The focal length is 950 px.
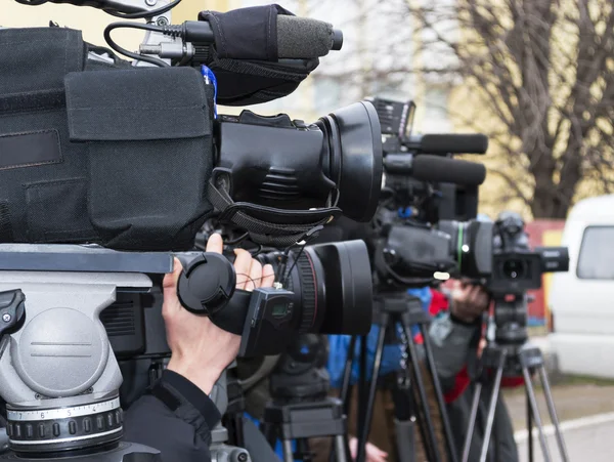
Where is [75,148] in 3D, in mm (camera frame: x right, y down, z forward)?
(-319, -114, 1310)

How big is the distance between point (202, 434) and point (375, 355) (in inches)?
60.8

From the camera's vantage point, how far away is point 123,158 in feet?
4.22

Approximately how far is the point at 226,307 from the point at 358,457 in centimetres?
143

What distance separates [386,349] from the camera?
3232 mm

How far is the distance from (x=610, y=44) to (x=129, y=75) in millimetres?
10298

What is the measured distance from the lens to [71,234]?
52.2 inches

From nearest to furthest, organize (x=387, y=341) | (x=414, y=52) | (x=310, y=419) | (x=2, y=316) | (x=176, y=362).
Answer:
(x=2, y=316) < (x=176, y=362) < (x=310, y=419) < (x=387, y=341) < (x=414, y=52)

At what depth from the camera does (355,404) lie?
399cm

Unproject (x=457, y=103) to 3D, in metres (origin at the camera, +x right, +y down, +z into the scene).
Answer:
(1.95, -1.64, 12.30)

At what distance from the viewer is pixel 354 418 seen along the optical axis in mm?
3688

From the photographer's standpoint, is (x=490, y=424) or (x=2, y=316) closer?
(x=2, y=316)

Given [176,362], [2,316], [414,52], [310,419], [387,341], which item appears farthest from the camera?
[414,52]

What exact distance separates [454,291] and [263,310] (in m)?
2.24

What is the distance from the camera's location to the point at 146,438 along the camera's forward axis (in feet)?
4.97

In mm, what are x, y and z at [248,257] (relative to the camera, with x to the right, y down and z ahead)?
(-102, 46, 1647)

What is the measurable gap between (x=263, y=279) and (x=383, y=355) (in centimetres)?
165

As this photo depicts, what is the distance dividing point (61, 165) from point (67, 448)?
15.1 inches

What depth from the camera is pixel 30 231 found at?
1.31m

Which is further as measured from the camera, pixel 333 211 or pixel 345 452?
pixel 345 452

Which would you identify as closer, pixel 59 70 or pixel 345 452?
pixel 59 70

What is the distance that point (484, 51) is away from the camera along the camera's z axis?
11.4 meters

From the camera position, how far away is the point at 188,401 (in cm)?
160
